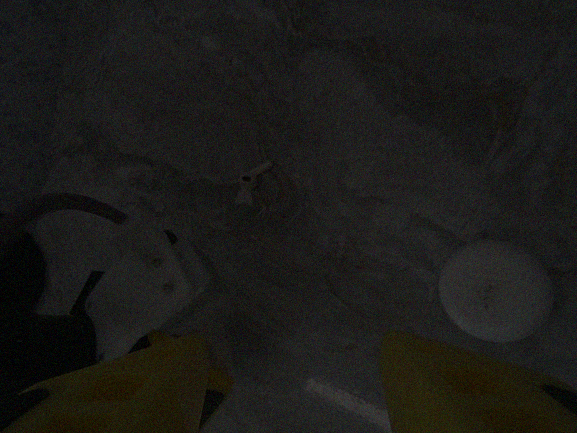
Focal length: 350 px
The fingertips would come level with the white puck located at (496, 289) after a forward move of 6.5 cm.
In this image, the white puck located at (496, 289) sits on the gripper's right.
